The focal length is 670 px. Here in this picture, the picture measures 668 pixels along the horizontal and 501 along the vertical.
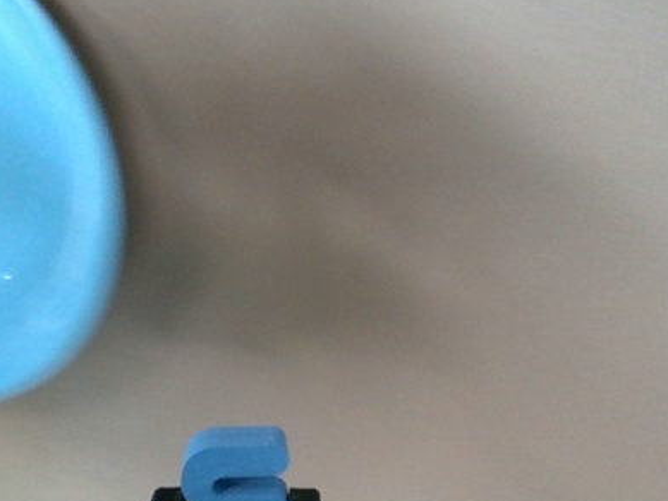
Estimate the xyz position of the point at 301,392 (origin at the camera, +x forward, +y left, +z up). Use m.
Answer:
(0.274, 0.014, -0.059)

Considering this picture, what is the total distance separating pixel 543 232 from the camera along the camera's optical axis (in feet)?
0.79

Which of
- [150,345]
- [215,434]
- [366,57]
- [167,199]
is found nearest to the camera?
[215,434]

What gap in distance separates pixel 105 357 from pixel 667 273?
219 mm

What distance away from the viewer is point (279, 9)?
21.4cm

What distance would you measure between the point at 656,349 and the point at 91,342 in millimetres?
222

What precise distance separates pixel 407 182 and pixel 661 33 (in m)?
0.09

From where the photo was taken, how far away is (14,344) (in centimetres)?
25.4

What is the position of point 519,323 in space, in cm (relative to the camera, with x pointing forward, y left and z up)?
(25.5, -6.9, -2.8)

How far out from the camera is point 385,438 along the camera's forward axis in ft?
0.92

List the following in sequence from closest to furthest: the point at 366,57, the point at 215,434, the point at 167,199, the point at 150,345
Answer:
the point at 215,434, the point at 366,57, the point at 167,199, the point at 150,345

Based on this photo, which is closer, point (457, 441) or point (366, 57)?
point (366, 57)

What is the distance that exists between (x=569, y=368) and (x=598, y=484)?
0.06m

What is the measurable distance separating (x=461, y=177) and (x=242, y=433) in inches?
5.05

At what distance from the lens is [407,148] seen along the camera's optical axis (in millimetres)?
230

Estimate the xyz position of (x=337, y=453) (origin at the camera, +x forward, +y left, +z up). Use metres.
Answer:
(0.286, -0.001, -0.088)

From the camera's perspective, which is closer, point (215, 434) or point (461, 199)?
point (215, 434)

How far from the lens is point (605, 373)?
26.1 centimetres

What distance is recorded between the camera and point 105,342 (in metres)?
0.27

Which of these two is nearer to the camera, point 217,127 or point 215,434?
point 215,434

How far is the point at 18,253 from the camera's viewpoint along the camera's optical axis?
24.8 centimetres

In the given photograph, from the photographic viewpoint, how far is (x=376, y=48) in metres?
0.22

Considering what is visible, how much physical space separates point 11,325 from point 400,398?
0.16 m
